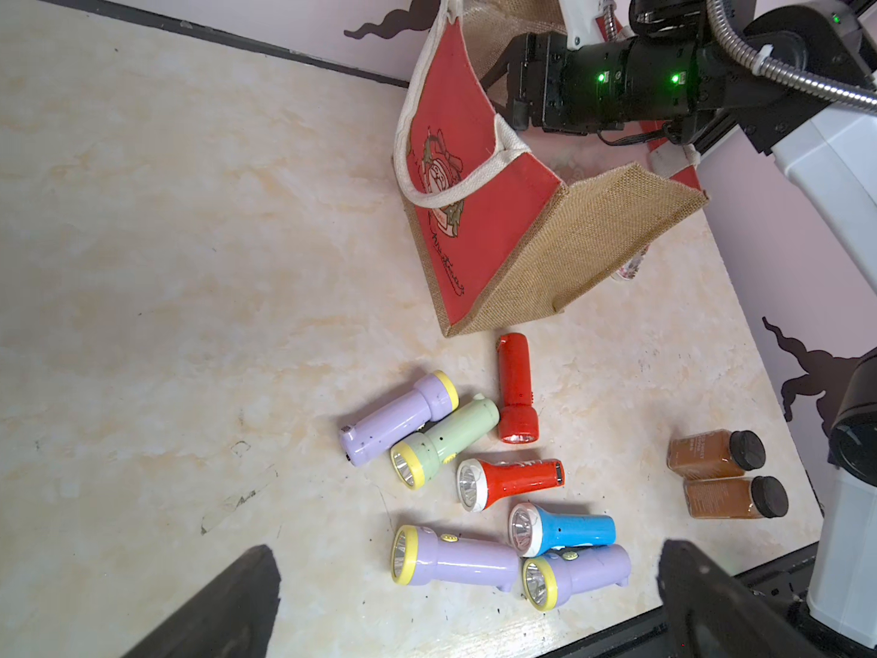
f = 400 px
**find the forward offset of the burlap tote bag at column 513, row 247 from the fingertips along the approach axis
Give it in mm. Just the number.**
291

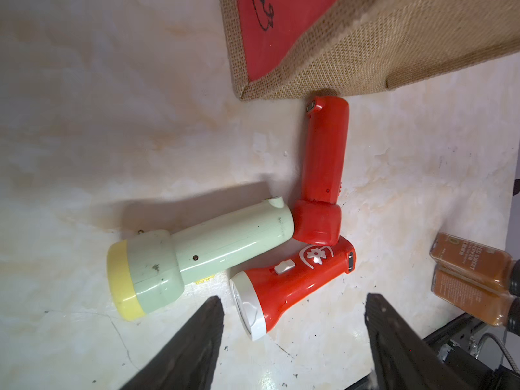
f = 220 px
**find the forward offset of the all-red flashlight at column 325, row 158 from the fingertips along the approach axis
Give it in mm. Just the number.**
116

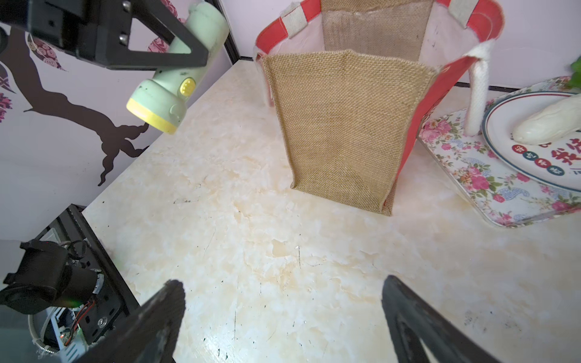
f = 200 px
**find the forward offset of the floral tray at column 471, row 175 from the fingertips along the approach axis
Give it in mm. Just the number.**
247

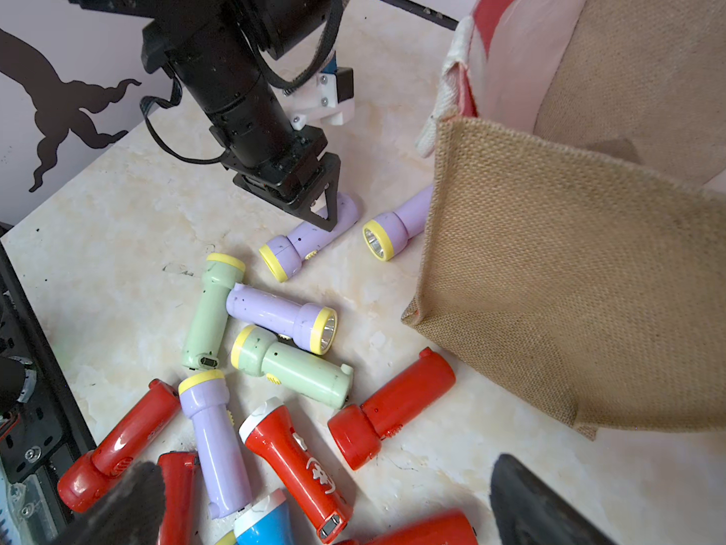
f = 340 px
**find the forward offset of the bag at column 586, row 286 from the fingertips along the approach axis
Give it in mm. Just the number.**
108

